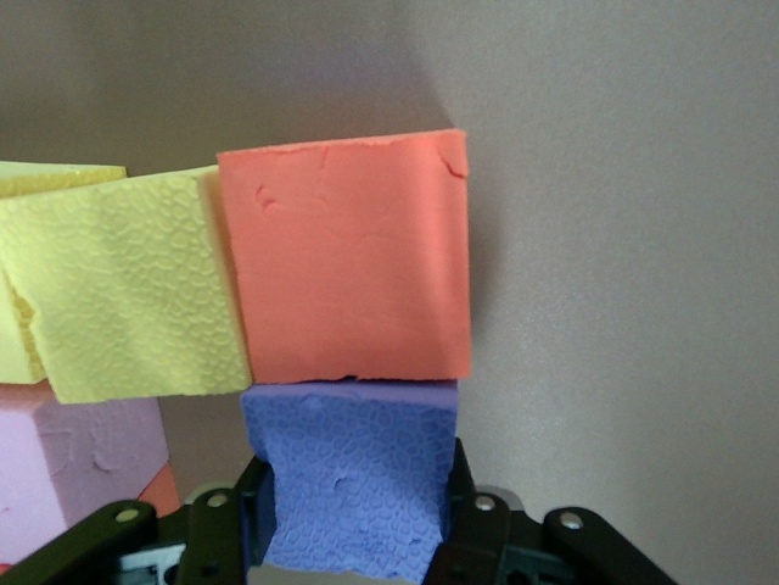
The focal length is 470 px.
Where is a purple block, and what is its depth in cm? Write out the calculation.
Location: (352, 469)
Edge pixels: (274, 481), (447, 483)
Size in the image = √((447 - 274)² + (483 - 481)²) = 173 px
Real size ≈ 4.9 cm
Distance from the camera = focal length × real size / size in the image = 470 × 4.9 / 173 = 13.3 cm
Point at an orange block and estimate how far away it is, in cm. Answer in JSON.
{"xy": [347, 257], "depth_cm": 11.7}
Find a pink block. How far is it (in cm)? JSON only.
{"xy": [73, 469], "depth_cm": 15.3}
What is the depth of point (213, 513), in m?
0.110
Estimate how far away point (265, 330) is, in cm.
12.6
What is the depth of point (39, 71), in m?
0.165
